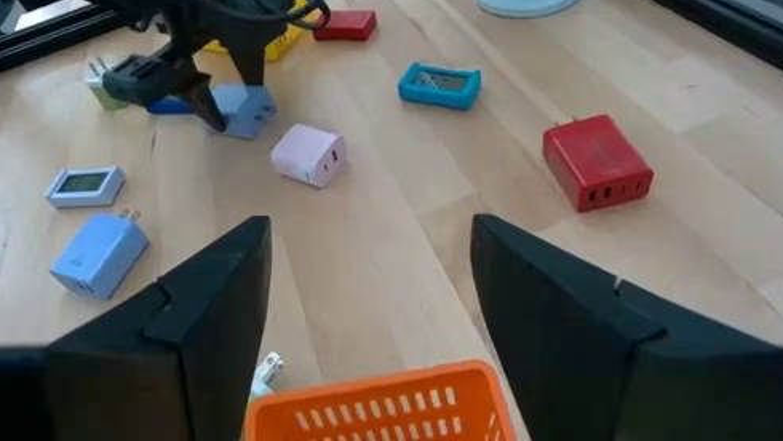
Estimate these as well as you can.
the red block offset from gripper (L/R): 0.160 meters right
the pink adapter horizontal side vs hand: left
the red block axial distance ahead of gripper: 0.210 meters
